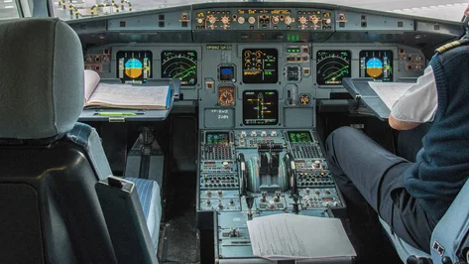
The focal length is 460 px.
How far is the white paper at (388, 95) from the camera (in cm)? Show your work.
Edges: (368, 84), (414, 84)
True span ≈ 27.1 cm
Apparent span = 414 - 368 = 46 px
Depth = focal length · true span / apparent span = 460 · 27.1 / 46 = 271.0 cm
